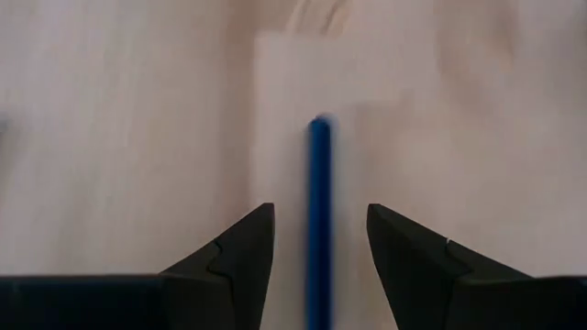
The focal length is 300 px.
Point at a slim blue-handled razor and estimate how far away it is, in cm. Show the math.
Pixel: (318, 215)
Opposite edges: (308, 222), (332, 222)
Size in the image = 332 - 308 = 24 px
Real size ~ 1.0 cm
Distance from the camera = focal length * real size / size in the image = 300 * 1.0 / 24 = 12.5 cm
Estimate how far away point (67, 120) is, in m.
0.120
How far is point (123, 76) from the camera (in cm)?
12.6
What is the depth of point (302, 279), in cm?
11.9
